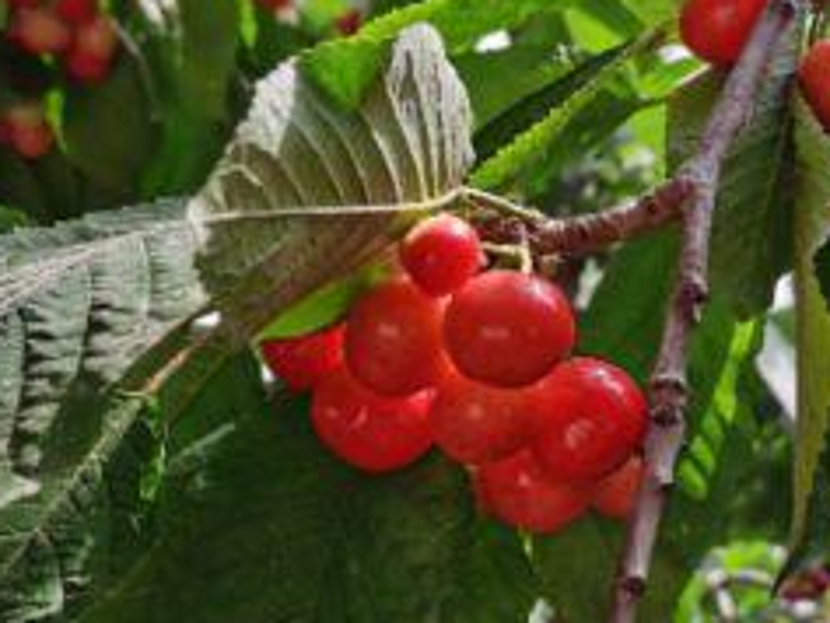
Estimate the camera's range to the red cherry at (x=509, y=327). I need it in metres. Number only.
0.438

I need the width of the red cherry at (x=509, y=327). I need it in metres. Number only.
0.019

So how far away from us is the cluster of red cherry at (x=474, y=383) in this picture (metres)? Number only.
0.456

